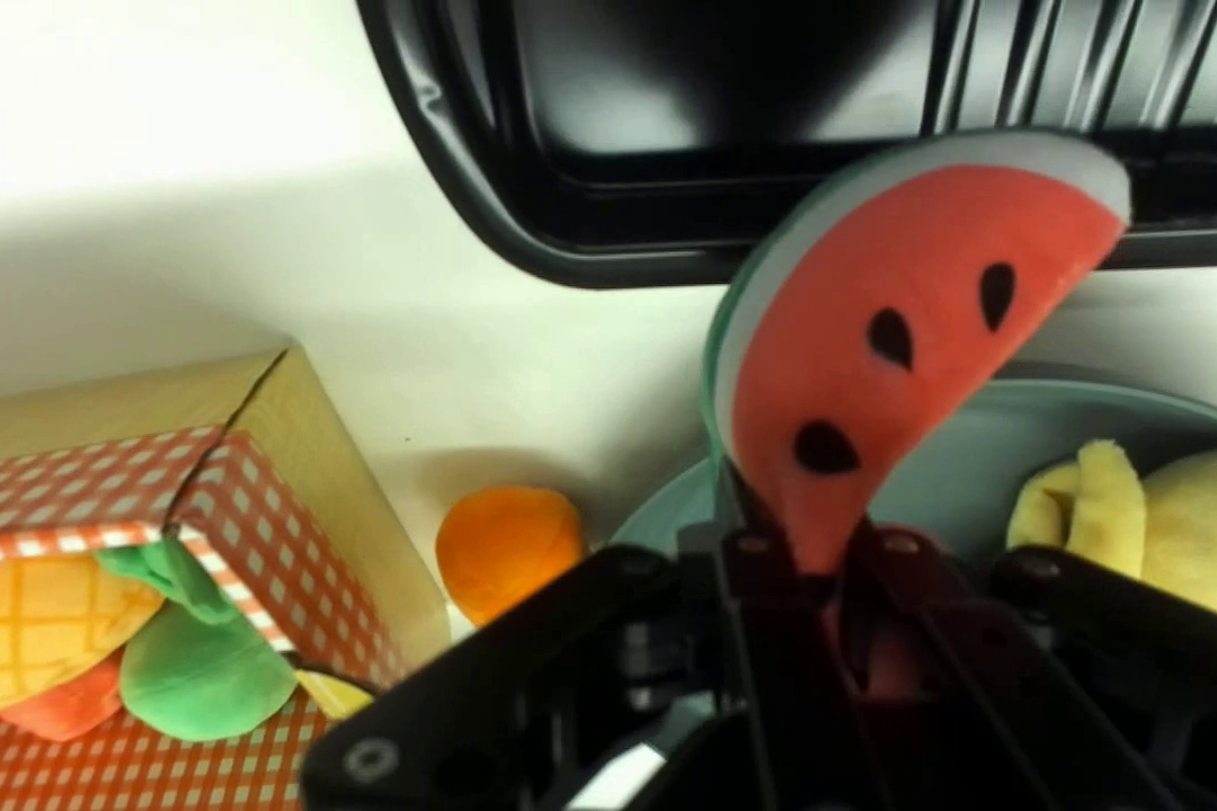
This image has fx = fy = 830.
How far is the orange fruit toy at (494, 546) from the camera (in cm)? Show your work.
Actual size ~ 5.1 cm
Edges: (444, 580), (567, 499)
Size in pixels = sqrt((567 - 444)**2 + (580 - 499)**2) = 147 px
Distance from the camera = focal length * actual size / size in pixels = 830 * 5.1 / 147 = 28.8 cm
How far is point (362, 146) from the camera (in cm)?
21.9
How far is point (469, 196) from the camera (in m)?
0.200
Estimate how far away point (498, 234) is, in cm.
20.5
